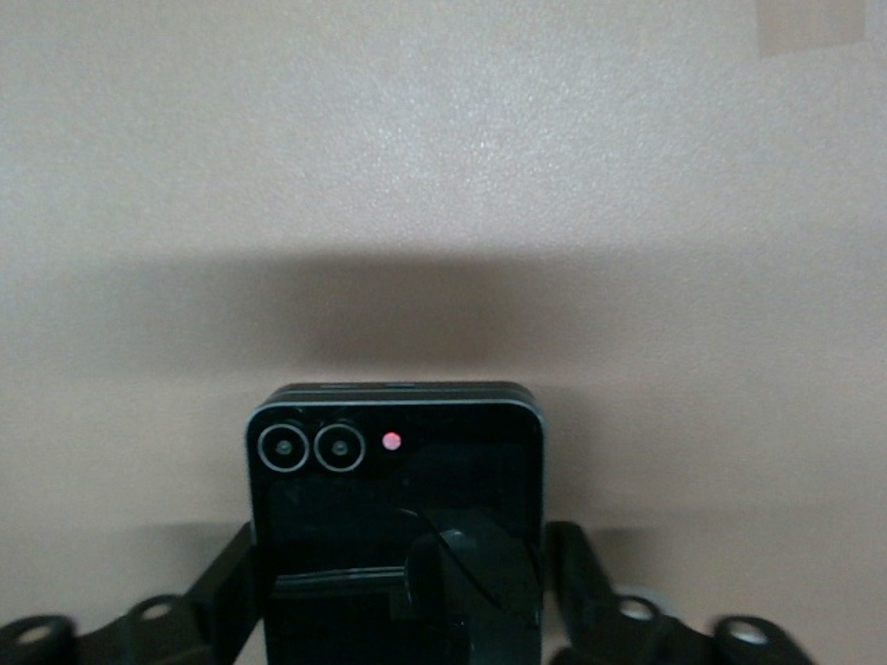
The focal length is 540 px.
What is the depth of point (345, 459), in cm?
12.4
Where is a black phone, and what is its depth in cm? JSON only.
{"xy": [395, 491], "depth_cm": 12.5}
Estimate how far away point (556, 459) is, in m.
0.14
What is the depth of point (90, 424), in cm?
14.1
